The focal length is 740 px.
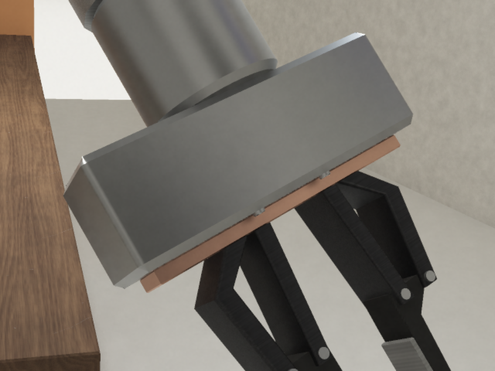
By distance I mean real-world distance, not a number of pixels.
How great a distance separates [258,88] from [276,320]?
0.091 metres

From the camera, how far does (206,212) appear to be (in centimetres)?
26.3

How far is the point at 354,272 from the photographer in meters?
0.307

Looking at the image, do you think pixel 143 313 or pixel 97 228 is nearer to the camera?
pixel 97 228

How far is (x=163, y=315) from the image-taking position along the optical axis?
8.664 feet

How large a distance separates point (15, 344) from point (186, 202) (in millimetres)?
516

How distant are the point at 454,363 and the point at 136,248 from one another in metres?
2.448

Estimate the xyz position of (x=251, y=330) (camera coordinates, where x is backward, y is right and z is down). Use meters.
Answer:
(-0.266, 0.002, 0.052)

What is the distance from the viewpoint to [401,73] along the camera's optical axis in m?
4.196

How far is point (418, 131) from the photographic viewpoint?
4.133m

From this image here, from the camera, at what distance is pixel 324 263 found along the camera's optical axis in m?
3.173

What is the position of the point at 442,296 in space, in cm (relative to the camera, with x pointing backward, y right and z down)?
(-297.8, 78.8, 45.0)

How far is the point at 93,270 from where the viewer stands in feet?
9.612

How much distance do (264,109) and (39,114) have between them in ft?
4.275

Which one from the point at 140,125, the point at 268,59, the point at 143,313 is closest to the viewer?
the point at 268,59

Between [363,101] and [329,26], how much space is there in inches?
177.83

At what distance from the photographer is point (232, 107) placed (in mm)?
280

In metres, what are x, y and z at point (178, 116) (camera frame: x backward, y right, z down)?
(-0.272, -0.026, -0.026)

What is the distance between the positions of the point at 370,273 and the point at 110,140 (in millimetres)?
4439

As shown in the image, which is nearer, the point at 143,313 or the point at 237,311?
the point at 237,311

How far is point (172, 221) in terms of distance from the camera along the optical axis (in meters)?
0.257

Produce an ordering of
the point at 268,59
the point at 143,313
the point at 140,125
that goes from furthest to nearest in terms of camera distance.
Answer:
the point at 140,125
the point at 143,313
the point at 268,59

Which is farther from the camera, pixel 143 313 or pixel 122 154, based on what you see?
pixel 143 313
